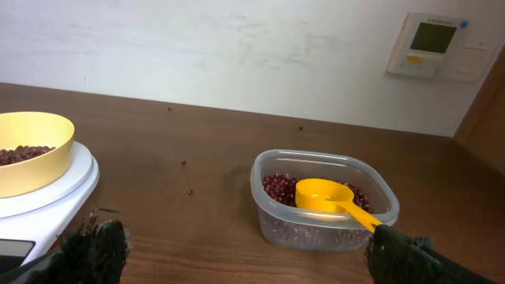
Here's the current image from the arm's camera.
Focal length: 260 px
Input: The gripper must shift which way to line up with the bowl at (28, 128), left or right?
A) right
B) left
Output: B)
Input: How far should the end effector advance along its axis to be level with the scale at (37, 212)?
A) 5.4 inches
B) 1.4 inches
C) 2.7 inches
Output: A)
Input: How should I move, left or right, to get my gripper in line with the scale at (37, 212)?
A) left
B) right
Output: A)
Input: How far ahead along the tool axis is the bowl at (28, 128) from the TCP?
A) 4.8 inches
B) 15.9 inches
C) 28.8 inches
D) 8.7 inches
Output: D)
